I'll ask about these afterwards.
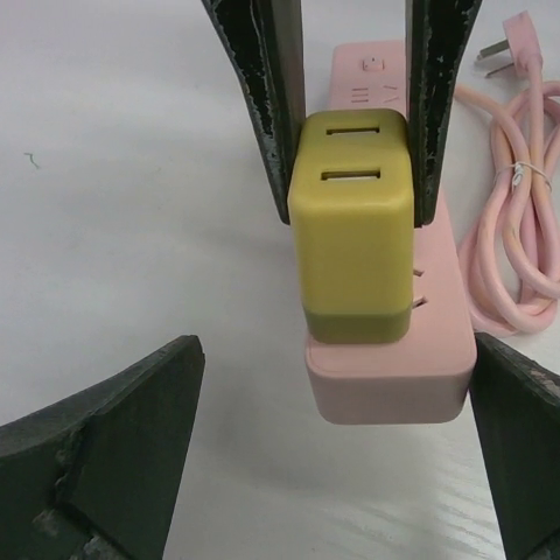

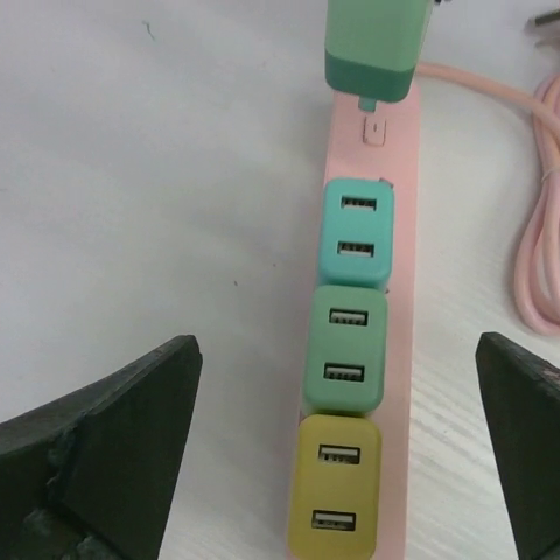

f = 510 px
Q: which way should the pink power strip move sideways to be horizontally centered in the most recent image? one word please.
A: left
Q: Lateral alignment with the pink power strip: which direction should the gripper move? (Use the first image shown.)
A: right
